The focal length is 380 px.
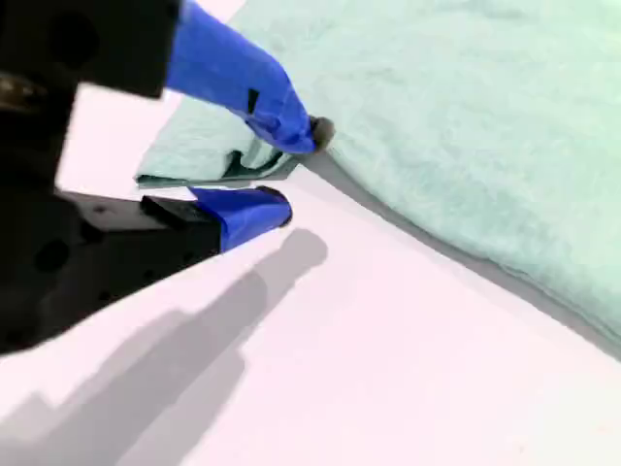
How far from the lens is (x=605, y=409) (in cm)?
7.1

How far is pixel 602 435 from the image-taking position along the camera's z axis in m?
0.068

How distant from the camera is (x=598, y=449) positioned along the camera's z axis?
0.068m
